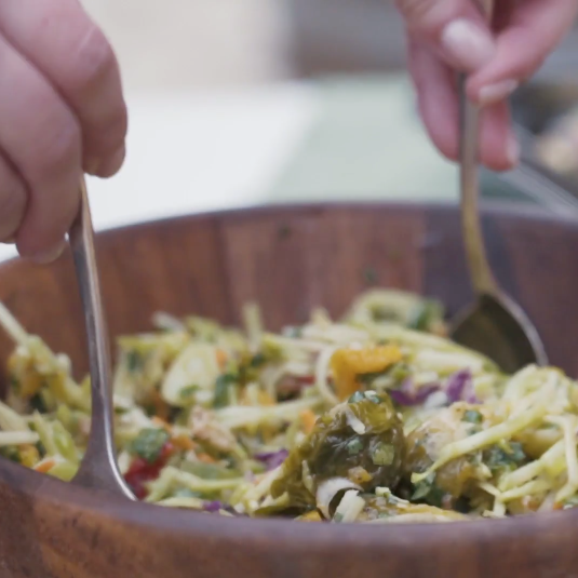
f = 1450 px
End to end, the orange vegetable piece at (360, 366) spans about 2.3 cm.
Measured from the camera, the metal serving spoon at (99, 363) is 41.8 cm away.
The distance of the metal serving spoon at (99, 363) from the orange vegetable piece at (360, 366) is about 9.6 cm.
